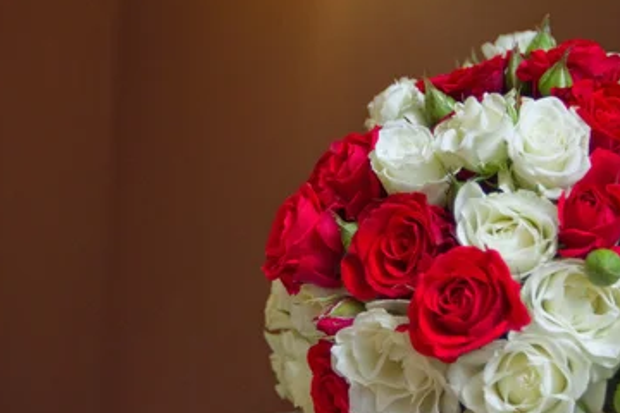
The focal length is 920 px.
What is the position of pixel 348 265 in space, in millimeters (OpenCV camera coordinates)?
(27, 41, 642)

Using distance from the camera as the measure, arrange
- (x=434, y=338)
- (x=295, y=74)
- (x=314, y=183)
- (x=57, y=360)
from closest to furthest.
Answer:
(x=434, y=338), (x=314, y=183), (x=295, y=74), (x=57, y=360)

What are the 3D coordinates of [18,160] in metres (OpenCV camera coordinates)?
(-0.85, -0.13, 2.69)

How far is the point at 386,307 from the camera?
62 centimetres

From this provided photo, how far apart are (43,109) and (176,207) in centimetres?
61

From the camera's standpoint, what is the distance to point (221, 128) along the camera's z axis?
2.24m

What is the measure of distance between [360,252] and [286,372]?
243 millimetres

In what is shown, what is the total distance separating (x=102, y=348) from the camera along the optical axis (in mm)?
2704

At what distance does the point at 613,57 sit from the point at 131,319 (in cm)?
201

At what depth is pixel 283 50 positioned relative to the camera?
2009 millimetres

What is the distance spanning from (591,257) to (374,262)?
141mm

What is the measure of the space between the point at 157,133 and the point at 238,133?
46cm

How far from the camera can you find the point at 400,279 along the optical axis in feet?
1.99

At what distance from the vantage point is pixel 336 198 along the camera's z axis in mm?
706

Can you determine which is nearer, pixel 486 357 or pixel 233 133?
pixel 486 357

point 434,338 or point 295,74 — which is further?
point 295,74

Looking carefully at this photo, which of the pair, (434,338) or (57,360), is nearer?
(434,338)

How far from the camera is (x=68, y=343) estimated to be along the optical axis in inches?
106

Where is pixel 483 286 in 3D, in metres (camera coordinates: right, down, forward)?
(0.11, 0.05, 0.56)

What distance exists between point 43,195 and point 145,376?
63 centimetres

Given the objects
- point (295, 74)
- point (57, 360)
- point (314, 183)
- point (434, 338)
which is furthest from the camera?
point (57, 360)

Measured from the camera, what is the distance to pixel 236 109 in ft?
7.15

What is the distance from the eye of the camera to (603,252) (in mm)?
570
